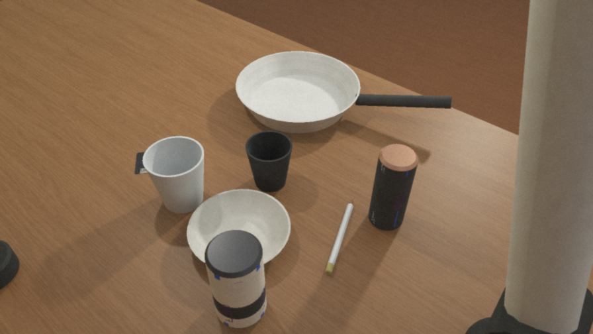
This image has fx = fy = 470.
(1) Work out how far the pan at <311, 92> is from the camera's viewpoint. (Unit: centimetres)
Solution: Around 95.3 centimeters.
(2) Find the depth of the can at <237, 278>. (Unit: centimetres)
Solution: Around 50.8 centimeters.
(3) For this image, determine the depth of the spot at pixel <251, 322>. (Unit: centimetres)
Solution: Depth: 58.4 centimeters.
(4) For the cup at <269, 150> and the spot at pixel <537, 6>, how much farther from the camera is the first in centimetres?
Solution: By about 48.1 centimeters.
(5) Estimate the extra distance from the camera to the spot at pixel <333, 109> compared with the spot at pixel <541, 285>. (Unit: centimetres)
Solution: Estimated 51.5 centimeters.
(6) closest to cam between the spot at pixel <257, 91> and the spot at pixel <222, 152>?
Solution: Pretty sure it's the spot at pixel <222, 152>.
